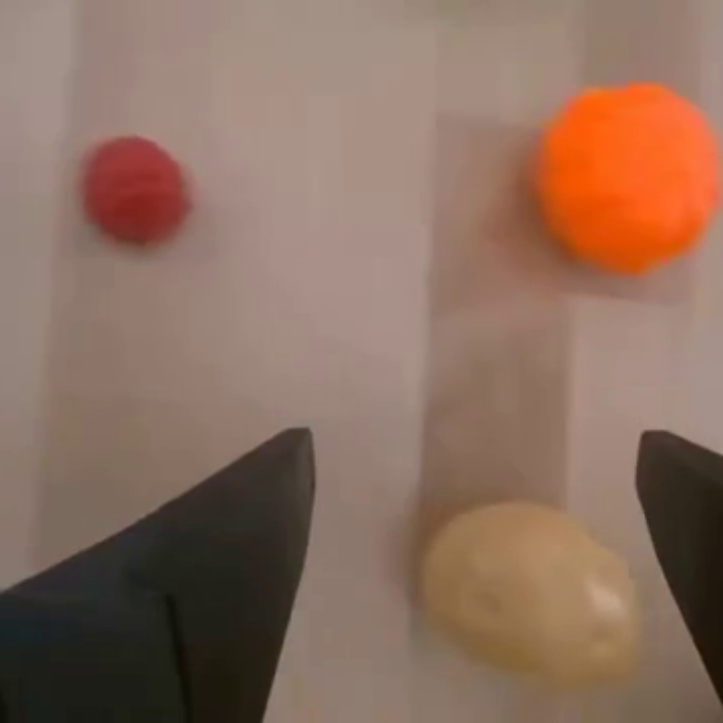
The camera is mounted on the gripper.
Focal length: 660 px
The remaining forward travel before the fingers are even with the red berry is 4.5 cm.
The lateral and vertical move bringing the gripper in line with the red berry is 6.7 cm to the left and 4.0 cm up.
